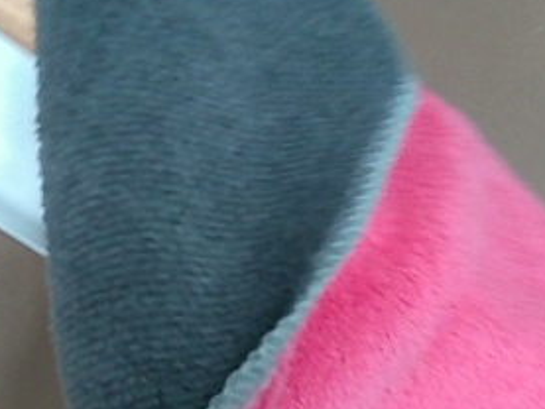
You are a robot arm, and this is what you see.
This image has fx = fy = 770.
Input: What's the distance from my viewpoint to the towel at x=349, y=370?
a. 16.6 cm
b. 9.9 cm
c. 5.9 cm
Output: a. 16.6 cm
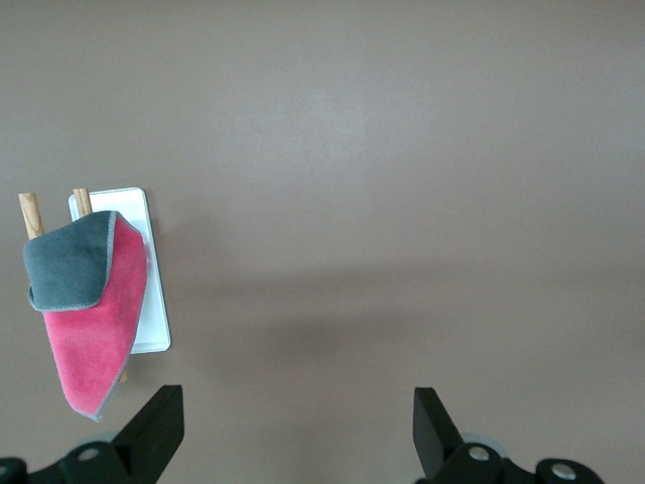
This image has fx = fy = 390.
Input: What's the distance from my viewpoint to the point at x=371, y=30?
a. 15.8 cm
b. 50.9 cm
c. 34.4 cm
d. 23.3 cm
Output: b. 50.9 cm
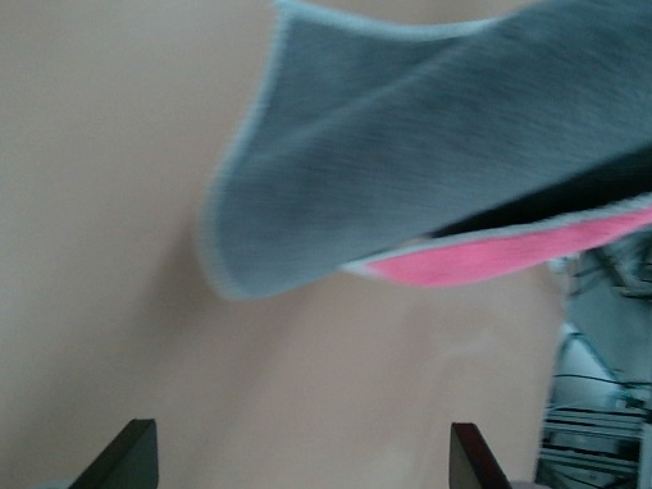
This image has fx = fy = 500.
Input: What's the distance from my viewpoint to the towel at x=437, y=161?
a. 37.6 cm
b. 18.4 cm
c. 76.7 cm
Output: b. 18.4 cm
